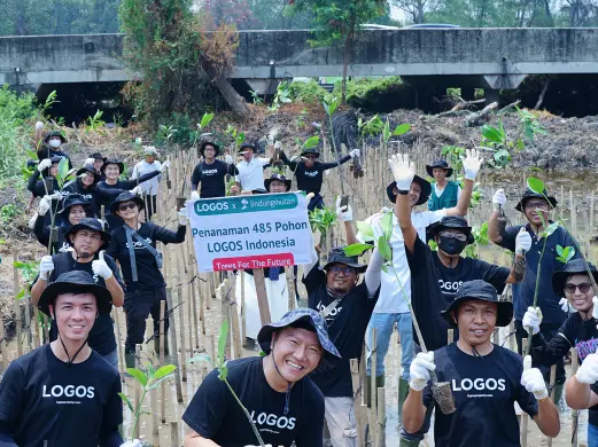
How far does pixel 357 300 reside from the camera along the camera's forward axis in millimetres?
5318

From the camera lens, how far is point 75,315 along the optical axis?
369 cm

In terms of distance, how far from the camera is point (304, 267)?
10038mm

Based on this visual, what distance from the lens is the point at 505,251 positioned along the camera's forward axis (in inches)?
452

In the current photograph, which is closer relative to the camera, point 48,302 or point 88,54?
point 48,302

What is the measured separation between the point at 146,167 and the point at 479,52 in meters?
12.8

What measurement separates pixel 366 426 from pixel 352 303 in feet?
2.33

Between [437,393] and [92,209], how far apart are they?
13.1 ft

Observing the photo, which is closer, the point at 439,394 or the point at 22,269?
the point at 439,394

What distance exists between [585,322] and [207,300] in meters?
4.61

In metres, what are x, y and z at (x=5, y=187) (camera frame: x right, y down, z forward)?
(-4.44, -0.55, 13.76)

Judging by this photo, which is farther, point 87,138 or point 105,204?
point 87,138

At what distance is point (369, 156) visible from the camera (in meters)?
14.1

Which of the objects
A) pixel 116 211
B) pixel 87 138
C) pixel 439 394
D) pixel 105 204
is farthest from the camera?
pixel 87 138

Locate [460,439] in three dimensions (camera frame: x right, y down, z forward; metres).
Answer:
(0.65, 0.87, 3.75)

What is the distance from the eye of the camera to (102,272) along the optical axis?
553 centimetres

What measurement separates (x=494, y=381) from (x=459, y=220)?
81.7 inches

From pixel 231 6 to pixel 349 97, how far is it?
1210cm

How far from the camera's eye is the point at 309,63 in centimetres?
2146

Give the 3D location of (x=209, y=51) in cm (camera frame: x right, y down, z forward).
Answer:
(-196, -379, 1993)

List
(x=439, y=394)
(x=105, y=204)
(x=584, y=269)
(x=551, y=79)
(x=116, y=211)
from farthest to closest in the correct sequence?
(x=551, y=79)
(x=105, y=204)
(x=116, y=211)
(x=584, y=269)
(x=439, y=394)

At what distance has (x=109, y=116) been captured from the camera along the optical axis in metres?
22.5

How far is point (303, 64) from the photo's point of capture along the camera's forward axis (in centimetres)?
2143
